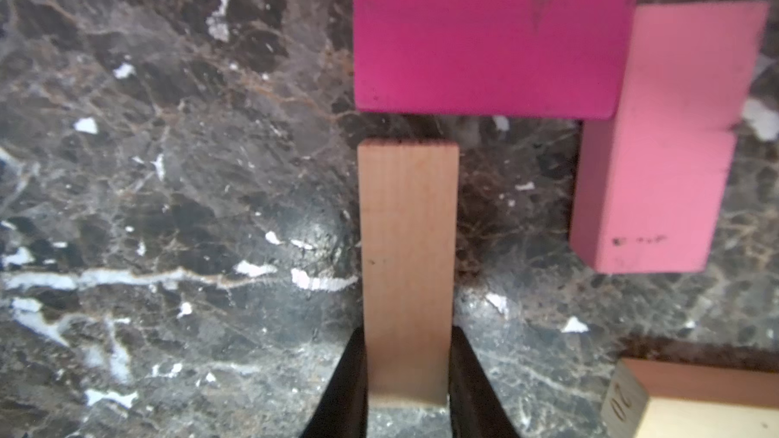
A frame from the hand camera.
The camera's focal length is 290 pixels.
Do we move right or left to line up with the pink block at pixel 654,159? Tell me briefly.
Looks like right.
What's the depth of the pink block at pixel 654,159 in this frame? Tell me briefly.
Maybe 7.0 cm.
How much up-down offset separates the pink block at pixel 654,159 from the TCP's approach line in the tool frame? Tell me briefly.
Jog 6.0 cm up.
